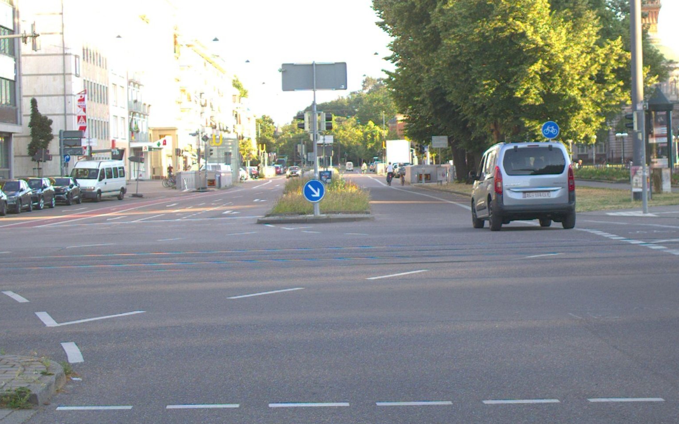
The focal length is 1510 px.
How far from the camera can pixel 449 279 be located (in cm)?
1956

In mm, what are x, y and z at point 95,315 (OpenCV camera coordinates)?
(-2565, 1086, 15952)

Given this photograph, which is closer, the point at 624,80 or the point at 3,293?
the point at 3,293

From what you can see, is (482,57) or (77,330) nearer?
(77,330)

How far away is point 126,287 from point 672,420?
1082 cm

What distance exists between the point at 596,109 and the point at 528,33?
183 inches

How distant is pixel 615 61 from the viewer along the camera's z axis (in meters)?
60.4

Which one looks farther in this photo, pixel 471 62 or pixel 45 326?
pixel 471 62

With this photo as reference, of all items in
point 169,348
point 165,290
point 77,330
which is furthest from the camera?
point 165,290

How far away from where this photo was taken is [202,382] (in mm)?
11061

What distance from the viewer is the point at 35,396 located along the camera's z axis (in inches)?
391

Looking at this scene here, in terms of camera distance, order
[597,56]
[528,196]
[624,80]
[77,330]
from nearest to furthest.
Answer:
1. [77,330]
2. [528,196]
3. [597,56]
4. [624,80]

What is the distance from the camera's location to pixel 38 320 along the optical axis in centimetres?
1576

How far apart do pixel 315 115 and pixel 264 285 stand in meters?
27.2

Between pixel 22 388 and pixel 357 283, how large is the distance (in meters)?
9.59

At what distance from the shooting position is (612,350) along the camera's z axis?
1291cm

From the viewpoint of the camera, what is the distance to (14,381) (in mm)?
10575

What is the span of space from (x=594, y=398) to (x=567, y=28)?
4991cm

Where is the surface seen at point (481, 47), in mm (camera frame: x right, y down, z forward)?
(5616, -6475, 59768)

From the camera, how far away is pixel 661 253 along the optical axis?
23.1 metres

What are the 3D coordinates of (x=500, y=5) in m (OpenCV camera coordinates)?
(6.37, -8.15, 59.82)

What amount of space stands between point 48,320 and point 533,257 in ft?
30.8

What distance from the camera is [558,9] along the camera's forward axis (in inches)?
2288
